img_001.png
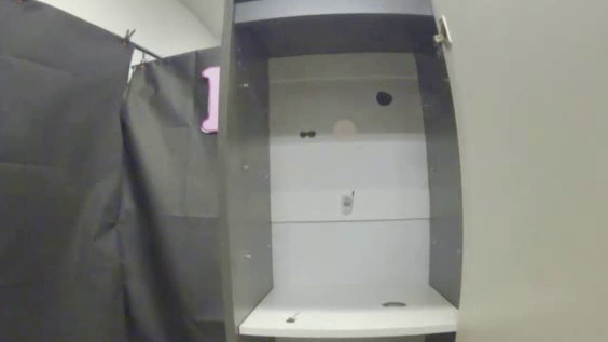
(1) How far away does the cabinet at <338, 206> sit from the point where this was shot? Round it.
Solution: Approximately 30 in.
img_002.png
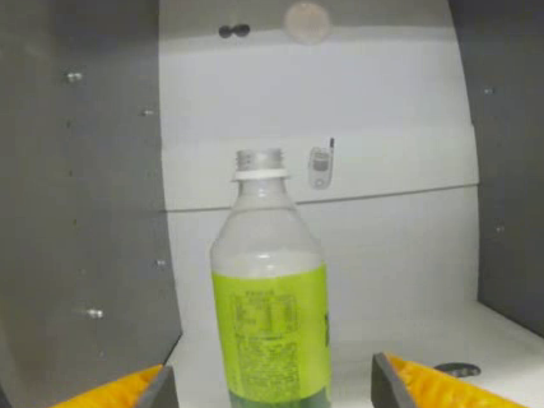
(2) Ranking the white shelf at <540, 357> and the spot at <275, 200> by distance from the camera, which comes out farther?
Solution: The white shelf at <540, 357>.
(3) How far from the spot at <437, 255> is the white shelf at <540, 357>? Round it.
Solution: Approximately 7 in.
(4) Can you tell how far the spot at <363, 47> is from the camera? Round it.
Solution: Approximately 17 in.
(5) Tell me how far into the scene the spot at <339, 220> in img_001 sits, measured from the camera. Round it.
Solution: Approximately 29 in.
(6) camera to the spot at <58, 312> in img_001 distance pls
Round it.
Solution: Approximately 31 in.
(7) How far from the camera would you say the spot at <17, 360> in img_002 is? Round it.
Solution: Approximately 6 in.
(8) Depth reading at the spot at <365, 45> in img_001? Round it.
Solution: Approximately 30 in.
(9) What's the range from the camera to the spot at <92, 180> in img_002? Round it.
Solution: Approximately 10 in.
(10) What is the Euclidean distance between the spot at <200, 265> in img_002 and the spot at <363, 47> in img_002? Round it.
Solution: Approximately 13 in.
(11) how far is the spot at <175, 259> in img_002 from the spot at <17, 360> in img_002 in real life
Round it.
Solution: Approximately 11 in.
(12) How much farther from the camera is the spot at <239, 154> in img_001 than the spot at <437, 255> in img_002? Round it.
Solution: 5 in.
